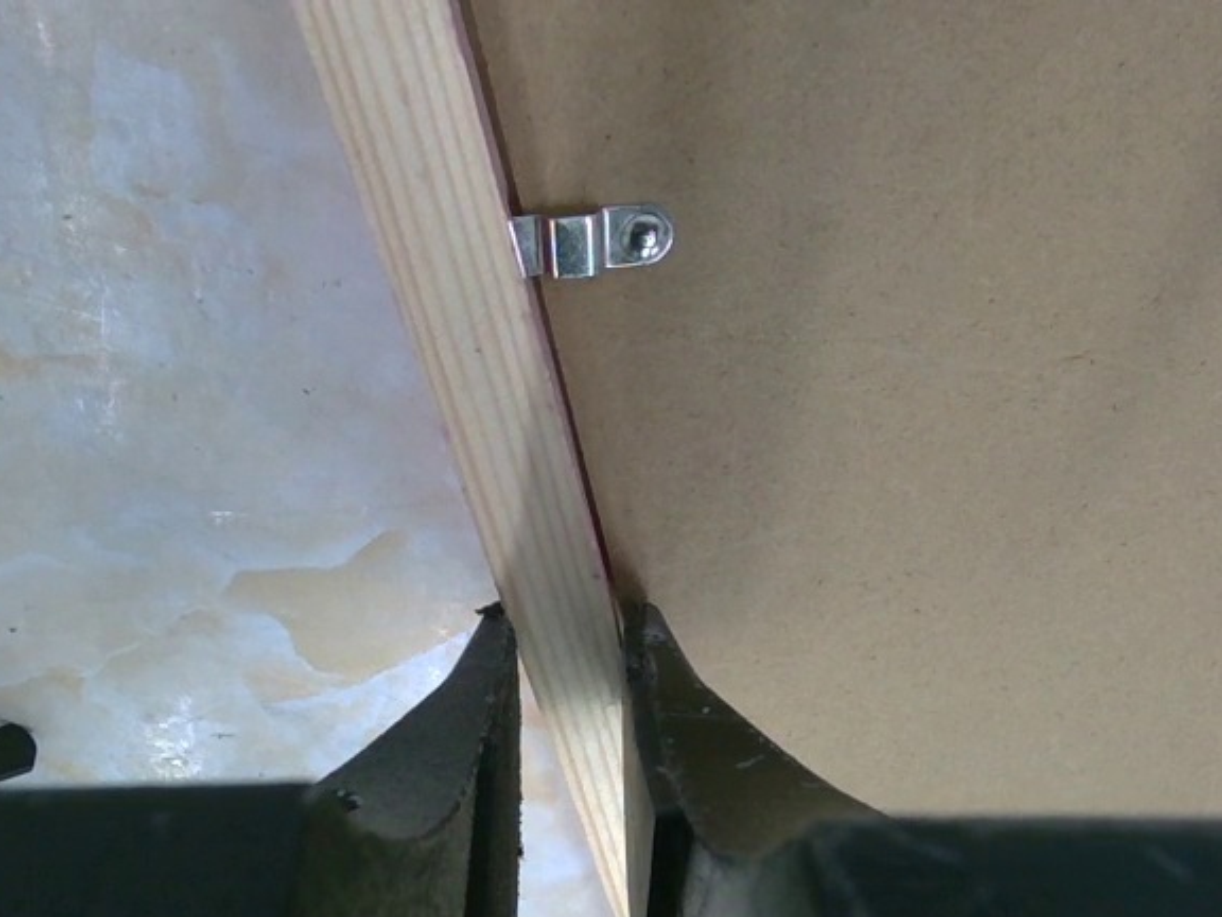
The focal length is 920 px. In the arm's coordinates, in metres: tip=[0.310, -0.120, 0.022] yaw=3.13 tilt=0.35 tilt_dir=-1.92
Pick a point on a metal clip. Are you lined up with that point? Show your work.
Metal clip: at (590, 240)
Where the gripper would land: (578, 623)
Gap right in the image ≈ 0.001 m
Gap up in the image ≈ 0.061 m
Image right, in the arm's axes = (cos(yaw), sin(yaw)) = (cos(3.13), sin(3.13)) = (-1.000, 0.012)
Image up, in the arm's axes = (-sin(yaw), cos(yaw)) = (-0.012, -1.000)
Move = gap right × image right + gap up × image up = 0.001 × (-1.000, 0.012) + 0.061 × (-0.012, -1.000) = (-0.002, -0.061) m
Goal = tip + move = (0.310, -0.120) + (-0.002, -0.061) = (0.308, -0.181) m
Length of the move = √((-0.002)² + (-0.061)²) = 0.061 m
Lined up (within 0.02 m)? 0.061 ≥ 0.02, so no
